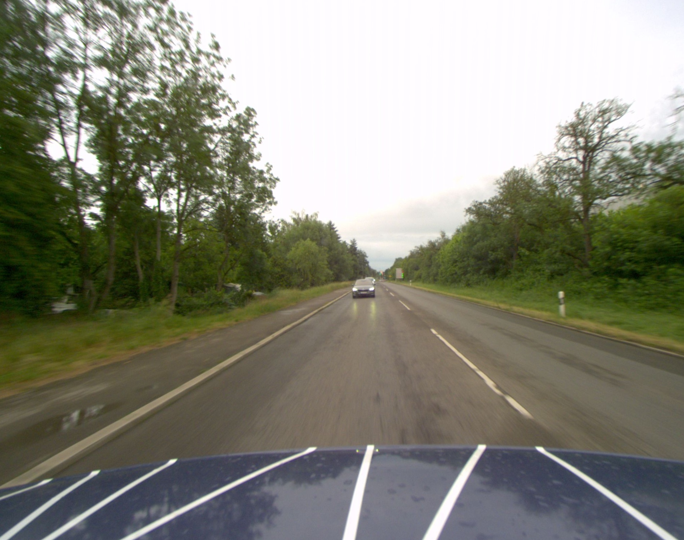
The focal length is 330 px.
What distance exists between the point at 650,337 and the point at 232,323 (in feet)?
41.7

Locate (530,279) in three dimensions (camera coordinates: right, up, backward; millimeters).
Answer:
(14029, -696, -23104)

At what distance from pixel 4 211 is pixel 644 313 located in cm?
1855

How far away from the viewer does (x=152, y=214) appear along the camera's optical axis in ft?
80.3

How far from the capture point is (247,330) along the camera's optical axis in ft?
35.1

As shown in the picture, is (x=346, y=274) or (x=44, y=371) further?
(x=346, y=274)

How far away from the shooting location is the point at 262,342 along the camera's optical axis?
8.71 m

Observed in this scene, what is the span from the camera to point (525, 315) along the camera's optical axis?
41.8 ft

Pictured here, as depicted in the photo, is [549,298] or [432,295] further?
[432,295]

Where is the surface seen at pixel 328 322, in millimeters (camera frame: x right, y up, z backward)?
(-454, -2019, -12575)

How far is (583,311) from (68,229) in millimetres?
19848

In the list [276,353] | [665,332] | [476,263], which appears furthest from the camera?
[476,263]

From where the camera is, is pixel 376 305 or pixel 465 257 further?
pixel 465 257

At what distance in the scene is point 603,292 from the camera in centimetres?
1330

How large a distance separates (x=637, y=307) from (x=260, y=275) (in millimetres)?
20899

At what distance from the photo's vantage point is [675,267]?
11.3 metres

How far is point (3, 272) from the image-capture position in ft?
26.9

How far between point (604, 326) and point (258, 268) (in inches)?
747

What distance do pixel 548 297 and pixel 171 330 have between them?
18.4 meters

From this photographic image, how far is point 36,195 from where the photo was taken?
8949 millimetres

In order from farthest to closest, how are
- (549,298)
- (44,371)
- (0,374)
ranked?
(549,298) → (44,371) → (0,374)

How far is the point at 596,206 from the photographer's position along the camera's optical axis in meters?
18.0

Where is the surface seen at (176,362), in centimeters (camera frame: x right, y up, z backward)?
(-321, -183, -676)
